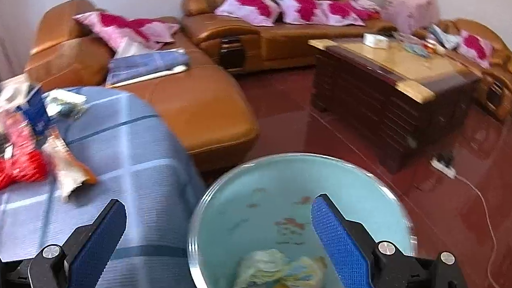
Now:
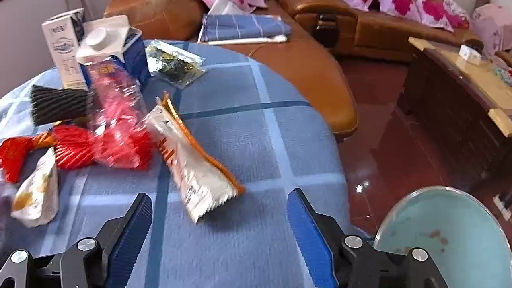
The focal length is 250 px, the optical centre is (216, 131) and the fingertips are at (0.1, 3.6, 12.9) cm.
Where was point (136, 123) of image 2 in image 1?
[30, 146]
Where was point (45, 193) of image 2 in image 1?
out of view
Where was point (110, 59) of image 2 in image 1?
[15, 108]
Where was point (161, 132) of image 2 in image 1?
[50, 154]
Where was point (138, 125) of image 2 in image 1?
[32, 148]
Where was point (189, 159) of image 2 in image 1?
[64, 166]
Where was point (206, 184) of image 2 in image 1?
[70, 177]
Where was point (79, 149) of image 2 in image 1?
[2, 172]
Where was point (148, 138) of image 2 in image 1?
[42, 159]
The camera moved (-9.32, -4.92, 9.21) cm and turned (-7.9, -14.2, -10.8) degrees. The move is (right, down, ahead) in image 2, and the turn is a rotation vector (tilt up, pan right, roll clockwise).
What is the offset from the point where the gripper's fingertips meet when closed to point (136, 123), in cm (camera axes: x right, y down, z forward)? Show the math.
In image 1: (30, 146)
Lens distortion: too large to triangulate
Depth by eye: about 20.1 cm
Right of the camera: about -6.7 cm
Down from the camera: about -0.7 cm
From the fingertips = (right, down, depth) - fingertips = (-6.7, -0.7, 20.1) - (0.1, 3.6, 12.9) = (-6.8, -4.3, 7.2) cm
If I closed now, would that point be between the fingertips? no
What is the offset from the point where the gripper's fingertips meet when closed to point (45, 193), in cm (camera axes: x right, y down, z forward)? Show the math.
In image 1: out of view, so can't triangulate
Depth by eye: about 18.9 cm
Right of the camera: about -16.0 cm
Down from the camera: about 5.8 cm
From the fingertips = (right, down, depth) - fingertips = (-16.0, 5.8, 18.9) - (0.1, 3.6, 12.9) = (-16.1, 2.2, 6.0) cm
If I closed now, would that point be between the fingertips? no
